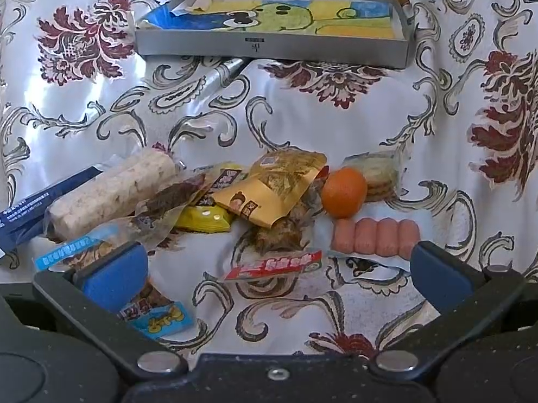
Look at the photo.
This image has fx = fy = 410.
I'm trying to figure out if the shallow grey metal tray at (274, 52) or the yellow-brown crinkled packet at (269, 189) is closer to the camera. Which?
The yellow-brown crinkled packet.

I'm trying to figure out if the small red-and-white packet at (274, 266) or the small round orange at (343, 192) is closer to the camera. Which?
The small red-and-white packet.

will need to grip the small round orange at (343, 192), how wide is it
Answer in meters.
0.034 meters.

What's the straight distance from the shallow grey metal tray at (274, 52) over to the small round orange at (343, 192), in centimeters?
24.3 centimeters.

